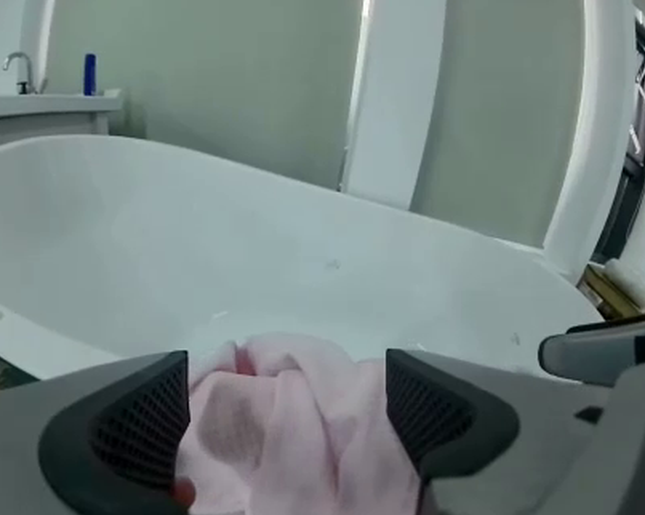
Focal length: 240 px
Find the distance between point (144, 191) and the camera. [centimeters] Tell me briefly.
Maybe 55.3 centimeters.

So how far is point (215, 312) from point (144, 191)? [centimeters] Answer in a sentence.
That's roughly 41.4 centimeters.

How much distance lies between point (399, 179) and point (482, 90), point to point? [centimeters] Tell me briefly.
About 51.7 centimeters apart.

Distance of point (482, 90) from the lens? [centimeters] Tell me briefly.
70.5 centimeters from the camera.

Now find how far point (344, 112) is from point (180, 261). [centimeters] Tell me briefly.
About 72.6 centimeters apart.

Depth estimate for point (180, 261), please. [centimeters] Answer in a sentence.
It's about 63.5 centimeters away.

